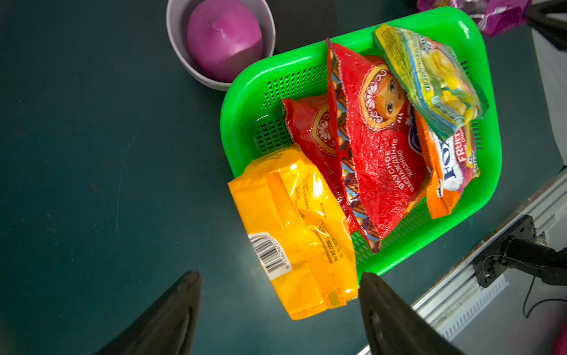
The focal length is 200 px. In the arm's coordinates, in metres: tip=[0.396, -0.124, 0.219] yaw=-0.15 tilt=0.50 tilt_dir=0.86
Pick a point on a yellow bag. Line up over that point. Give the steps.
Yellow bag: at (294, 227)
Spot straight below the gripper: (257, 234)
Error right in the picture ~ 0.027 m
Error up in the picture ~ 0.007 m
Picture right, in the arm's axes = (cos(yaw), sin(yaw)) = (cos(-0.15), sin(-0.15)) = (0.989, -0.149)
Picture up, in the arm's axes = (-sin(yaw), cos(yaw)) = (0.149, 0.989)
Move = error right * picture right + error up * picture up = 0.027 * (0.989, -0.149) + 0.007 * (0.149, 0.989) = (0.028, 0.003) m
New position = tip + move = (0.396, -0.124) + (0.028, 0.003) = (0.424, -0.121) m
Length of the move = sqrt(0.028**2 + 0.003**2) = 0.028 m
Lined up before the move (within 0.02 m)? 0.028 >= 0.02, so no
